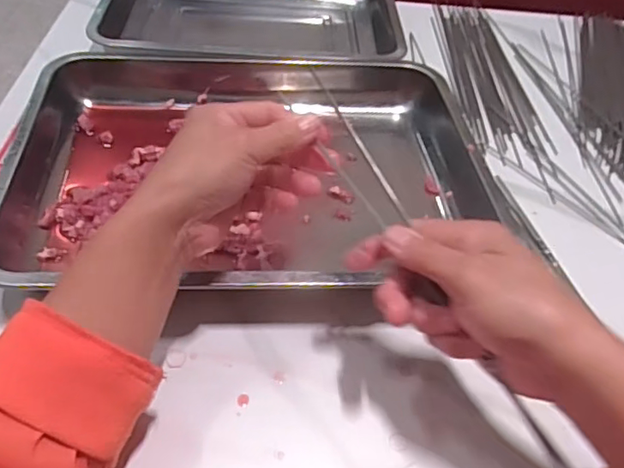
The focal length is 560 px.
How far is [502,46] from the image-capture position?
2.428ft

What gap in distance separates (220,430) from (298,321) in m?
0.10

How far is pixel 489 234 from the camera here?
0.30 meters

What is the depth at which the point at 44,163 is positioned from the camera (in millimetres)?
458

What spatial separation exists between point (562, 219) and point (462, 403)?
22.4 centimetres

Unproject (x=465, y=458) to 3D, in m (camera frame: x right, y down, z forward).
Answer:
(0.095, 0.140, 0.356)

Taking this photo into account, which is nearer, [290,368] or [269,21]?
[290,368]

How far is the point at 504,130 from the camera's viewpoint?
0.60 meters

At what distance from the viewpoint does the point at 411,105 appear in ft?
1.92

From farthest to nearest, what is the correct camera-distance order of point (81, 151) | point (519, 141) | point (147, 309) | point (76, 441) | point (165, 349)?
1. point (519, 141)
2. point (81, 151)
3. point (165, 349)
4. point (147, 309)
5. point (76, 441)

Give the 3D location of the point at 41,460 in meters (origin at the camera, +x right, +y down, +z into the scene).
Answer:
(-0.123, 0.104, 0.245)

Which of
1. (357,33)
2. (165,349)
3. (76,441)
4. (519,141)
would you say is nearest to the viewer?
(76,441)

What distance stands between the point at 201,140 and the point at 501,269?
0.564 ft

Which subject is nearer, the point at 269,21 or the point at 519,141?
the point at 519,141

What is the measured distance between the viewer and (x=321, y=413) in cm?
35.9

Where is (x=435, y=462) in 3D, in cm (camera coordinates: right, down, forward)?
(7.5, 14.0, 34.9)

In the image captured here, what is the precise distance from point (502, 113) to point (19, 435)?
1.825 ft

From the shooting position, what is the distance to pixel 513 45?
74.0cm

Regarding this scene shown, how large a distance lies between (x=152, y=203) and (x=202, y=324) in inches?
5.11

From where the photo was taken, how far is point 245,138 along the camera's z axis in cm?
31.8

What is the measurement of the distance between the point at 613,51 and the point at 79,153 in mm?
674

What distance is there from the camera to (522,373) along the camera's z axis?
0.943ft

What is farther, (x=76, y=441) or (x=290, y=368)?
(x=290, y=368)
